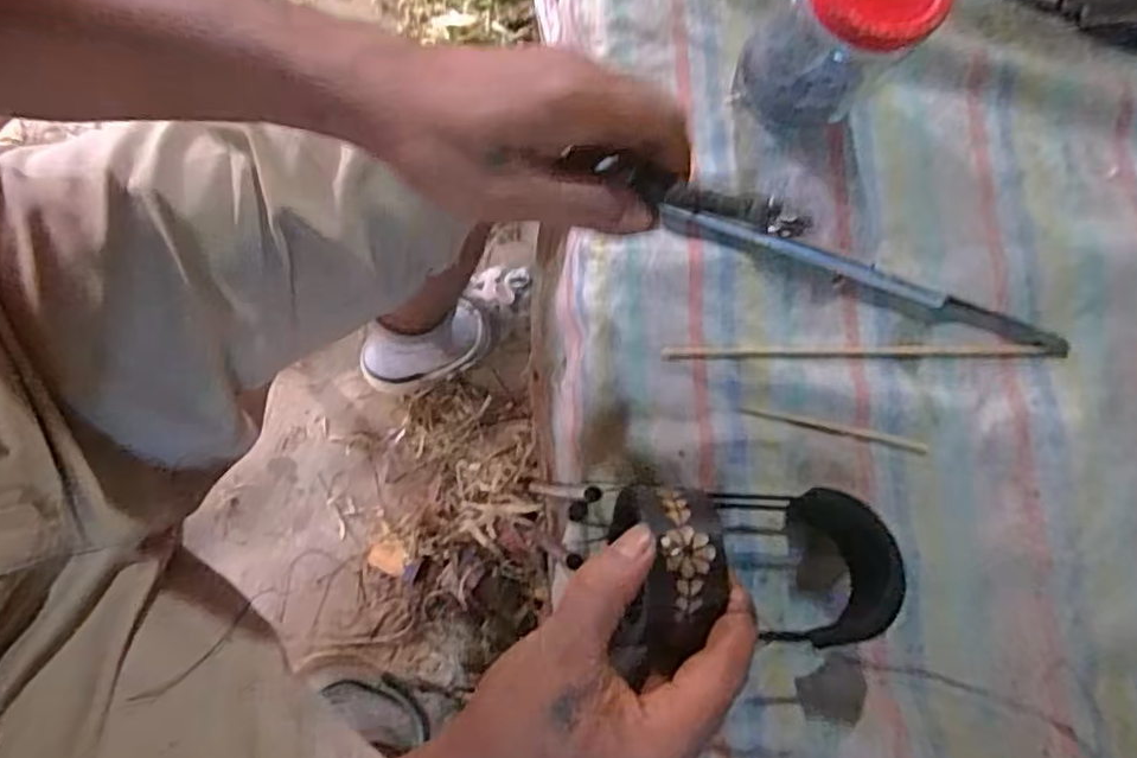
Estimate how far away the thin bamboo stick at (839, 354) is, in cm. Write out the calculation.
Endpoints: (662, 351), (1066, 351)
True size ≈ 21.4 cm
Size in pixels = 1066 - 662 = 404 px
Focal length ≈ 710 px
Distance from the camera = focal length * true size / size in pixels = 710 * 21.4 / 404 = 37.6 cm
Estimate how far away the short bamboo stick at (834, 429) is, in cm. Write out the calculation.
Endpoints: (739, 409), (927, 449)
True size ≈ 10.0 cm
Size in pixels = sqrt((927 - 739)^2 + (449 - 409)^2) = 192 px
Distance from the camera = focal length * true size / size in pixels = 710 * 10.0 / 192 = 37.0 cm
